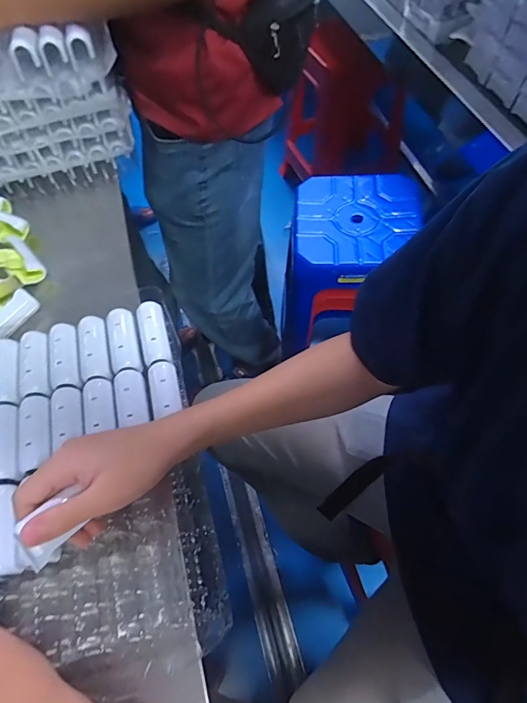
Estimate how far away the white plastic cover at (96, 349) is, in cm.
44.3
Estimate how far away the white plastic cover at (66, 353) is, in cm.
43.8
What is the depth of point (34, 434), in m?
0.39
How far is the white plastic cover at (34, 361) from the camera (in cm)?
43.6
